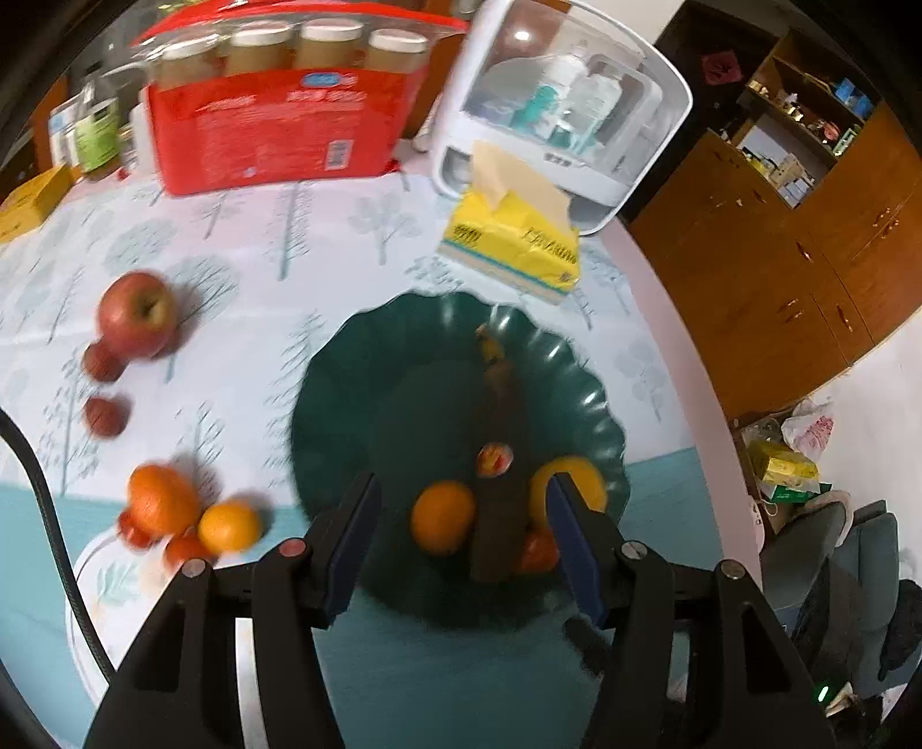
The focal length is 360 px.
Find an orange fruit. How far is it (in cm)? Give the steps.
Location: (443, 513)
Opposite edges: (413, 507), (470, 527)
Size in the image = √((470 - 413)² + (527 - 507)²) = 60 px
Real size ≈ 3.2 cm
Depth = focal length · real size / size in the image = 360 · 3.2 / 60 = 19.2 cm
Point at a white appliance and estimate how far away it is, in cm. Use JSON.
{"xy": [568, 99], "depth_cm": 30.6}
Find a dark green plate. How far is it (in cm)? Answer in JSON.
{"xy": [389, 396], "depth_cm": 23.8}
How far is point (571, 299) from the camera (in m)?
0.364
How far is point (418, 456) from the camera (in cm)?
22.4
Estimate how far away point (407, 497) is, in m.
0.209
